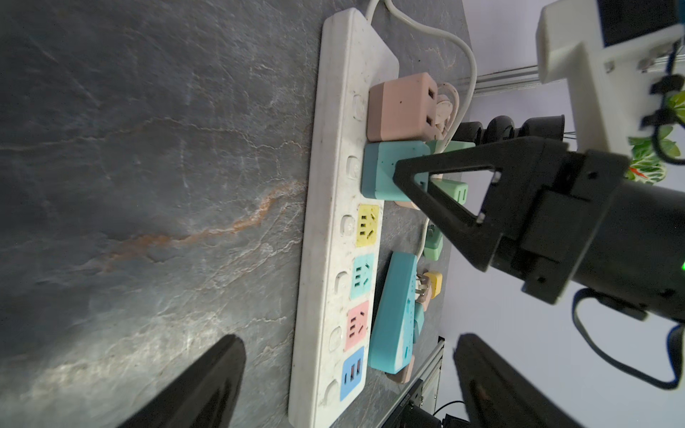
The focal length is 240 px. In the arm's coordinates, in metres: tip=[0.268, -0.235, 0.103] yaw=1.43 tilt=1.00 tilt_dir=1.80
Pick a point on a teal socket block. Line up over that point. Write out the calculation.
Teal socket block: pixel (391, 346)
Spot straight below the gripper: (228, 289)
Gap right in the picture ≈ 0.142 m
Gap up in the picture ≈ -0.106 m
Picture right, in the arm's axes = (cos(yaw), sin(yaw)) = (cos(1.43), sin(1.43)) = (0.140, 0.990)
Picture up, in the arm's axes = (-sin(yaw), cos(yaw)) = (-0.990, 0.140)
Move = gap right × picture right + gap up × picture up = 0.142 × (0.140, 0.990) + (-0.106) × (-0.990, 0.140) = (0.125, 0.126) m
New position = tip + move = (0.268, -0.235) + (0.125, 0.126) = (0.393, -0.109) m
Distance to move = √(0.125² + 0.126²) = 0.177 m
Already lined up (within 0.02 m)? 0.177 ≥ 0.02, so no
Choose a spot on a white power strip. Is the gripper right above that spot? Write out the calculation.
White power strip: pixel (358, 63)
Spot straight below the gripper: (228, 289)
Gap right in the picture ≈ 0.087 m
Gap up in the picture ≈ 0.135 m
Picture right, in the arm's axes = (cos(yaw), sin(yaw)) = (cos(1.43), sin(1.43)) = (0.140, 0.990)
Picture up, in the arm's axes = (-sin(yaw), cos(yaw)) = (-0.990, 0.140)
Move = gap right × picture right + gap up × picture up = 0.087 × (0.140, 0.990) + 0.135 × (-0.990, 0.140) = (-0.121, 0.105) m
New position = tip + move = (0.268, -0.235) + (-0.121, 0.105) = (0.147, -0.130) m
Distance to move = √((-0.121)² + 0.105²) = 0.160 m
Lined up (within 0.02 m)? 0.160 ≥ 0.02, so no
